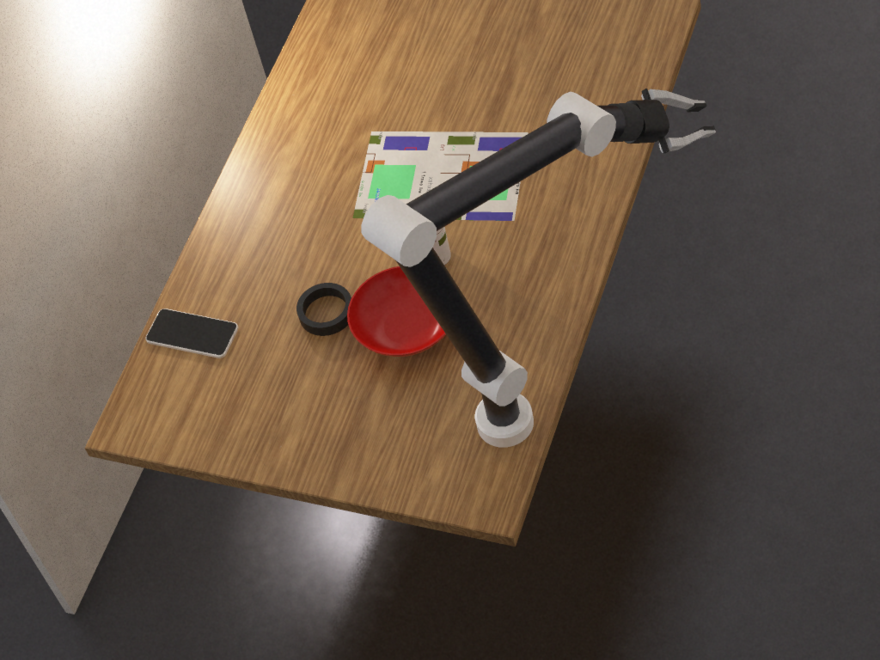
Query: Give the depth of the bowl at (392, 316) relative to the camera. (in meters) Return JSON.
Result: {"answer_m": 3.44}
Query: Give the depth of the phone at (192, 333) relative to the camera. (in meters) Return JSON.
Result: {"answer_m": 3.48}
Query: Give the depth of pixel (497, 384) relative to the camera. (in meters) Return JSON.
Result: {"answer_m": 3.12}
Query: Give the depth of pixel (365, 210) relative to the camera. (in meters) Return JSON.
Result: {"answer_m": 3.60}
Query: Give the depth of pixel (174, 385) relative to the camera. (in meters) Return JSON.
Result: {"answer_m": 3.43}
